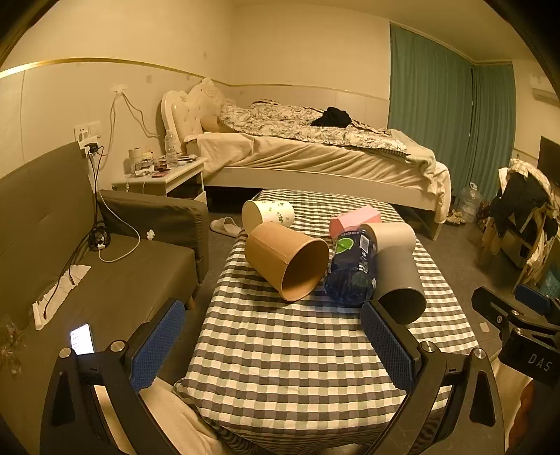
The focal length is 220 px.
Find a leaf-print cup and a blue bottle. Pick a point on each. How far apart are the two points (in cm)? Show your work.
Leaf-print cup: at (267, 215), depth ≈ 36.4 cm
Blue bottle: at (351, 267), depth ≈ 24.4 cm
Offset in the image plane ≈ 12.7 cm
Depth offset = 36.4 − 24.4 = 12.0 cm
Straight-line distance = √(offset in the image plane² + depth offset²) = √(12.7² + 12.0²) = 17.5 cm
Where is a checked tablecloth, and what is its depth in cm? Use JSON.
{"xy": [298, 350], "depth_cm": 21.3}
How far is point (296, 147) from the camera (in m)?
1.247
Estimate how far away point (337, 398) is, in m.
0.162
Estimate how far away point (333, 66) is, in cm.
199.0
